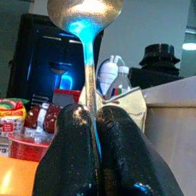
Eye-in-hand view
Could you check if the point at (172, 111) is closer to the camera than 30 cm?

no

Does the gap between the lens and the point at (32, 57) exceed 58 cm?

yes

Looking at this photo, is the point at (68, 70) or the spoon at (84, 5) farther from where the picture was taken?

the point at (68, 70)

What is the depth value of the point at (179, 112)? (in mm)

430 mm

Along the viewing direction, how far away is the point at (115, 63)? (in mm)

798 mm

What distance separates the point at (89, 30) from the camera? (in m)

0.131 m

